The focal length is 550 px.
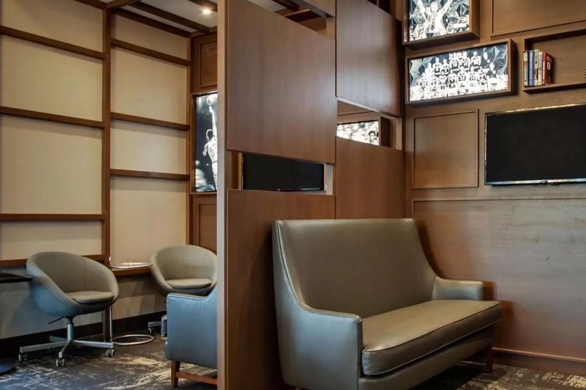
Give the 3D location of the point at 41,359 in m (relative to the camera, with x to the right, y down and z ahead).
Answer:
(-2.06, 1.37, 4.78)

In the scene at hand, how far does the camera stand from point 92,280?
527 cm

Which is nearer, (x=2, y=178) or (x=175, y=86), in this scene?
(x=2, y=178)

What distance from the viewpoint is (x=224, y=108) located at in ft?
10.2

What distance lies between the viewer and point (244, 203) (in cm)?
323

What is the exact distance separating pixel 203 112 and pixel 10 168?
212cm

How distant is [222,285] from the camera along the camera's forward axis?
10.2 feet

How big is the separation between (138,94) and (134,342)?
102 inches

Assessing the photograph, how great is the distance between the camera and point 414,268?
14.1 ft

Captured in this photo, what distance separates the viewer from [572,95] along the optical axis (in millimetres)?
4008

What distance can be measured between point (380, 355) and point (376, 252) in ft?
4.00

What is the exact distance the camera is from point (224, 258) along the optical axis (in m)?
3.11

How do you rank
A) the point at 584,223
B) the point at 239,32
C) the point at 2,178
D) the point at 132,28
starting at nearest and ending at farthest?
1. the point at 239,32
2. the point at 584,223
3. the point at 2,178
4. the point at 132,28

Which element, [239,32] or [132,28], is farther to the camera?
[132,28]

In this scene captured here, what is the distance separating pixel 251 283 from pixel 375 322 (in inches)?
33.2

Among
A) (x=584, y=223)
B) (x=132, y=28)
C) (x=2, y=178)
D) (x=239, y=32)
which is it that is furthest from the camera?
(x=132, y=28)

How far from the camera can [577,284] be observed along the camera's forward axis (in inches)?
155

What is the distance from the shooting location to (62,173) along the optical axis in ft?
17.7

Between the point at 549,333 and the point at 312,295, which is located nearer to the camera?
the point at 312,295

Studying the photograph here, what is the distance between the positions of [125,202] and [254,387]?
326 centimetres

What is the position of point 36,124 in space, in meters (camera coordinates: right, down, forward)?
(-2.27, -0.62, 5.23)

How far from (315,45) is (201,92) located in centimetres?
297

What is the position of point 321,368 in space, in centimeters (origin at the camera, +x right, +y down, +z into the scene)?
(16, 95, 299)
